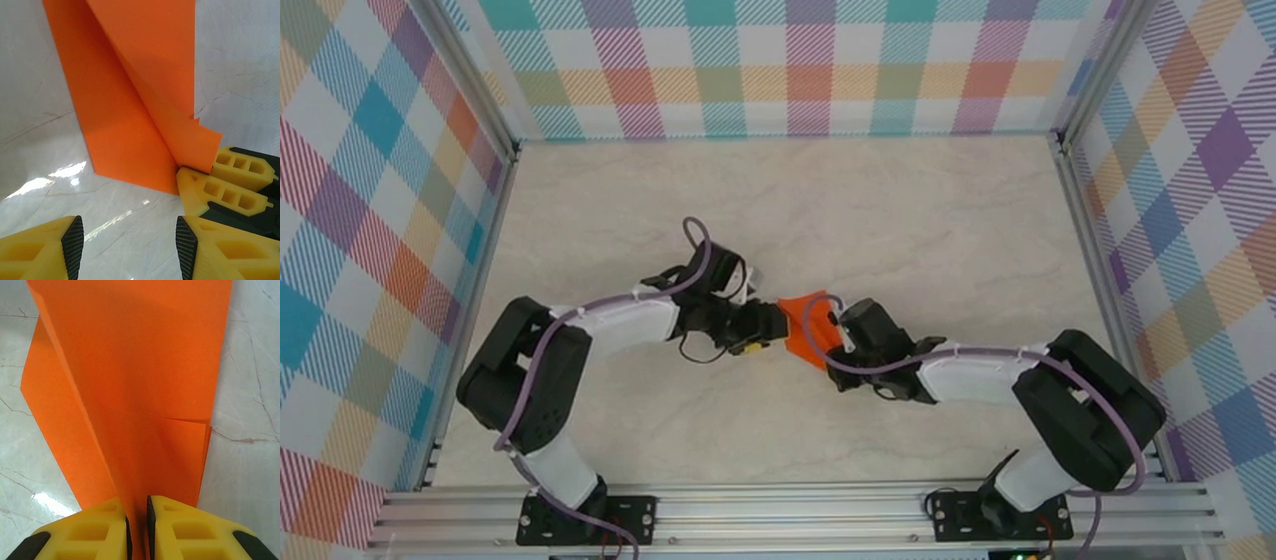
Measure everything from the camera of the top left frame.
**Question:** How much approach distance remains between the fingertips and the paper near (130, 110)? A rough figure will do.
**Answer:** 6cm

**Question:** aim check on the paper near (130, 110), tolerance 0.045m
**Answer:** yes

